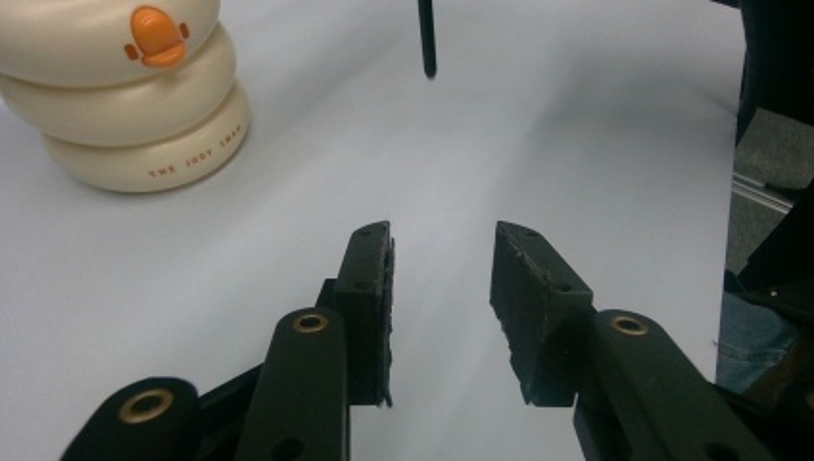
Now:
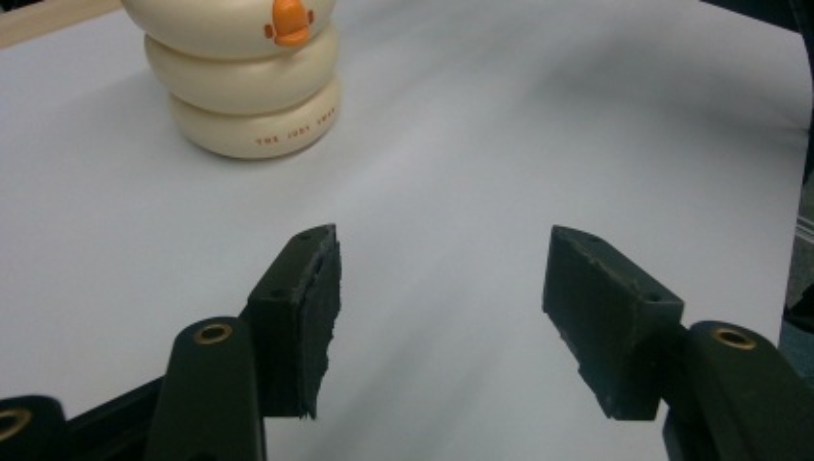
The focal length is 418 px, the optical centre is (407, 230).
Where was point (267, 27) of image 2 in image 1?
[129, 48]
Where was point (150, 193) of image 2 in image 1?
[34, 242]
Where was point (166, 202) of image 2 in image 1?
[53, 251]
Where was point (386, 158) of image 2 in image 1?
[306, 174]
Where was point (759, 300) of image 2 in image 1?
[697, 284]
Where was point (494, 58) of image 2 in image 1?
[419, 53]
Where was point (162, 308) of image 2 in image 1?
[48, 378]
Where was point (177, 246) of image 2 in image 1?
[67, 302]
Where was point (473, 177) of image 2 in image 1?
[400, 186]
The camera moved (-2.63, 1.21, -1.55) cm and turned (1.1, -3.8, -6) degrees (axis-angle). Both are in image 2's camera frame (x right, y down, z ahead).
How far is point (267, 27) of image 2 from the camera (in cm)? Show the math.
Same point in image 1: (129, 48)
Lens distortion: small
Without the rotation = (129, 48) rotated by (-1.1, 3.8, 6) degrees = (188, 39)
Disparity in x = 188 - 267 = -79 px
Pixels from centre = 188 - 407 = -219 px
Depth = (focal length * move right - pixels from centre * move ahead) / disparity = (418 * (-2.63) - (-219) * (-1.55)) / (-79) = (-1099.34 - 339.45) / (-79) = -1438.79 / (-79) = 18.2 cm
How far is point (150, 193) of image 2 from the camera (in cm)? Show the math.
Same point in image 1: (34, 242)
Lens distortion: small
Without the rotation = (34, 242) rotated by (-1.1, 3.8, 6) degrees = (81, 214)
Disparity in x = 81 - 150 = -69 px
Pixels from centre = 81 - 407 = -326 px
Depth = (focal length * move right - pixels from centre * move ahead) / disparity = (418 * (-2.63) - (-326) * (-1.55)) / (-69) = (-1099.34 - 505.3) / (-69) = -1604.64 / (-69) = 23.3 cm
